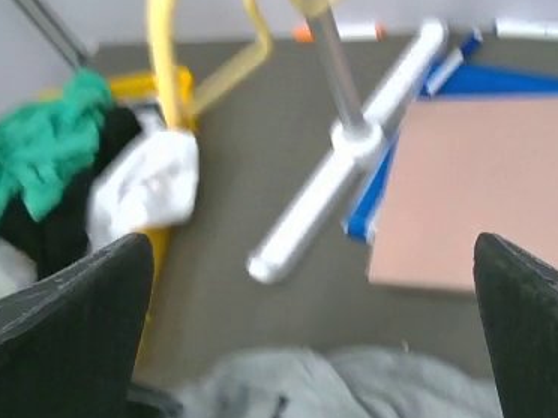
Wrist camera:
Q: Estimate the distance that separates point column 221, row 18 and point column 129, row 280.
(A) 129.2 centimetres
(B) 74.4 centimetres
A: B
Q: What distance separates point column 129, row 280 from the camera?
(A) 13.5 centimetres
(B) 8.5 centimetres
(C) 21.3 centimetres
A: A
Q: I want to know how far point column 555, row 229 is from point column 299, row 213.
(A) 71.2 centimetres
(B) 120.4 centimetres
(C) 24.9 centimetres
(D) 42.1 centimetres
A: C
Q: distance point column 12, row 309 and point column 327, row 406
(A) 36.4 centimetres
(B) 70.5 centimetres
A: A
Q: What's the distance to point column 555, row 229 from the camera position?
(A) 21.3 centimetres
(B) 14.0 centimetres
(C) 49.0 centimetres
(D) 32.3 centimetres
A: C
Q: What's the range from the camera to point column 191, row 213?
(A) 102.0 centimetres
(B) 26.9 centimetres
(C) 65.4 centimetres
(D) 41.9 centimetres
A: C
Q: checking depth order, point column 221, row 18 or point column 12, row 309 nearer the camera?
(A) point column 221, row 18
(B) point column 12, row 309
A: B
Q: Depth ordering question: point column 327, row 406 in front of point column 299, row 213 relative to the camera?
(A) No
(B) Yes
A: B
